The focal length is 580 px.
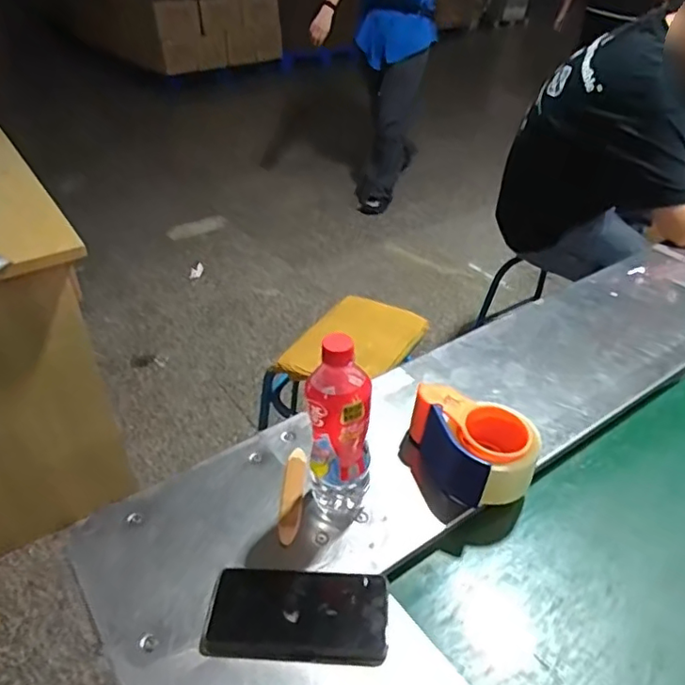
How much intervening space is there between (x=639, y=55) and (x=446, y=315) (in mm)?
1182

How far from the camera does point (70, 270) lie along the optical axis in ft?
3.73

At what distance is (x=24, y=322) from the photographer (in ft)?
3.76

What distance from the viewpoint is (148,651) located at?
520 mm

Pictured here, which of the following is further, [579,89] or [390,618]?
[579,89]

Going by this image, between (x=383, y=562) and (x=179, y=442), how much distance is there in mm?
1217

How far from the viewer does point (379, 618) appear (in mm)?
538

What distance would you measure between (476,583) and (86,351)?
3.438ft

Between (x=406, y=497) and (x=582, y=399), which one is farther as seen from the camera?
(x=582, y=399)

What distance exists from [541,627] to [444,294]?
1.92 meters

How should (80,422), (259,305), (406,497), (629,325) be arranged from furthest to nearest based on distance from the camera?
(259,305) > (80,422) > (629,325) > (406,497)

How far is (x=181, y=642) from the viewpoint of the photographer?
530 millimetres

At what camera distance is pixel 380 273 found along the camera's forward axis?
2512mm

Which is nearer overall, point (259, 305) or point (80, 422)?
point (80, 422)

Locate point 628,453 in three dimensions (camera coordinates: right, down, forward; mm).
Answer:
(363, 141, 740)

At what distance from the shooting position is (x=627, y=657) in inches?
21.30

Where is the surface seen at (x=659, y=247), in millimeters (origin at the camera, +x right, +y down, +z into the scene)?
(626, -187, 1150)

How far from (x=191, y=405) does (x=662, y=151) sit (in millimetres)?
1389

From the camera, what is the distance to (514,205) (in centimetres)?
156.5

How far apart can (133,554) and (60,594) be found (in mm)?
874

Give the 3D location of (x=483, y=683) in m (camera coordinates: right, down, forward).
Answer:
(0.126, 0.306, 0.522)

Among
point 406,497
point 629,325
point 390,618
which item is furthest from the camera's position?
point 629,325

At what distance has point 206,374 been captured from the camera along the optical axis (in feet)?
6.36
